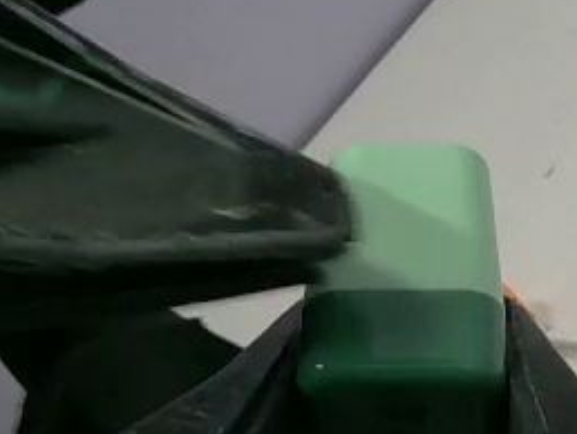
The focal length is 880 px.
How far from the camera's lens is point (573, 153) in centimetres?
50.6

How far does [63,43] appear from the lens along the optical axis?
0.127 m

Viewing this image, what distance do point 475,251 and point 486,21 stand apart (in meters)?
0.561

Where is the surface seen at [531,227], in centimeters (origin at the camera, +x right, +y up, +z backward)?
(13.9, -0.6, -49.1)

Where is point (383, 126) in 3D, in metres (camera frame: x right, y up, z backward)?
(0.070, 0.066, -0.639)

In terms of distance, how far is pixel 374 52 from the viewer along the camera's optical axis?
0.707m

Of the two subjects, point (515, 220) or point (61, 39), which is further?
point (515, 220)

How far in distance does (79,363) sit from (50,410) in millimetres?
10

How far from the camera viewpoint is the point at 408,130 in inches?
24.32

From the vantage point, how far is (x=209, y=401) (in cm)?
10.2

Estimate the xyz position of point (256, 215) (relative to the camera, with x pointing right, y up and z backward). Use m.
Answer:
(-0.003, 0.000, -0.102)

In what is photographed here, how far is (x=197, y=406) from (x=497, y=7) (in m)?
0.595

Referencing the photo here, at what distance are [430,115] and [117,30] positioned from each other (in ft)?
0.706

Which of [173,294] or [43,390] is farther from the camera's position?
[43,390]

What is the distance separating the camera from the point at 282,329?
0.427 feet

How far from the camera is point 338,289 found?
4.45 inches

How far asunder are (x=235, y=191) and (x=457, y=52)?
56.3cm

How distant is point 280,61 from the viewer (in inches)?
26.16

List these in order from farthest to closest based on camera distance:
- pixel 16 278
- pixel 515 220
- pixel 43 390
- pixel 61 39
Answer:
pixel 515 220 > pixel 43 390 > pixel 61 39 > pixel 16 278

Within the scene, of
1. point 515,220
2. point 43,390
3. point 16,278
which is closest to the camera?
point 16,278

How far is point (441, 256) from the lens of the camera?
0.375 feet
